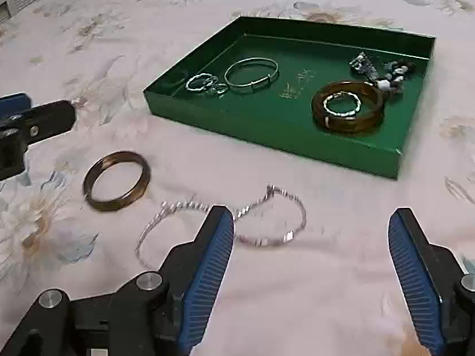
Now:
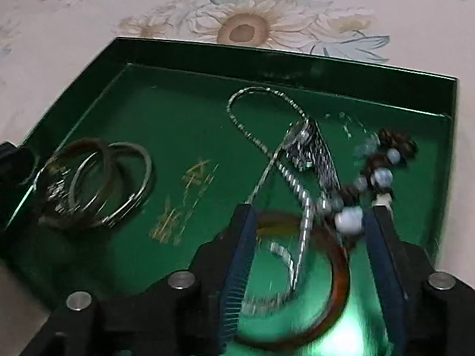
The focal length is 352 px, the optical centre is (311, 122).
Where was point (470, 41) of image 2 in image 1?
[449, 33]
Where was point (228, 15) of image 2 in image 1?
[309, 14]
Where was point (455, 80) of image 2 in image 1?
[434, 38]
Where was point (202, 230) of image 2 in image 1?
[310, 92]
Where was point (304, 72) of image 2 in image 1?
[359, 36]
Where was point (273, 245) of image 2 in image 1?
[350, 93]
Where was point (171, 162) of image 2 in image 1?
[288, 71]
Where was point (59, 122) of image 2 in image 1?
[206, 53]
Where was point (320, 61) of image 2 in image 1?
[368, 29]
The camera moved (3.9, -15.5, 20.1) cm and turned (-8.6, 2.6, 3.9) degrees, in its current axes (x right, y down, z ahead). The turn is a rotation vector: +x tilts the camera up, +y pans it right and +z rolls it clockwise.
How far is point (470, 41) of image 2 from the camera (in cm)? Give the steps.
Match in image 1: (449, 33)
Lens distortion: too large to triangulate
Depth by eye ≈ 28.2 cm
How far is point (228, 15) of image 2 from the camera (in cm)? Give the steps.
Match in image 1: (309, 14)
Lens distortion: too large to triangulate
Depth by eye ≈ 33.6 cm
